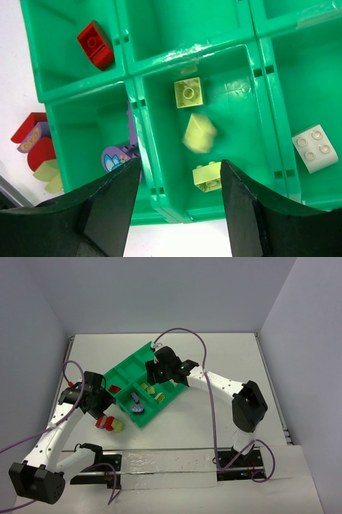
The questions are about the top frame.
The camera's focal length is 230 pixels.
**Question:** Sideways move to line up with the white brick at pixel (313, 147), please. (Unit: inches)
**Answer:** Right: 5.4 inches.

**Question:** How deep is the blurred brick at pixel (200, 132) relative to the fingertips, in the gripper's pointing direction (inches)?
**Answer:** 3.2 inches.

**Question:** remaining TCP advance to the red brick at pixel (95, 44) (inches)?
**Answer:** 7.7 inches.

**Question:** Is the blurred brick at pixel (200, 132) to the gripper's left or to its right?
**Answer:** Right.

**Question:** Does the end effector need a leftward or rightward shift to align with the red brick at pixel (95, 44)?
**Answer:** Left.

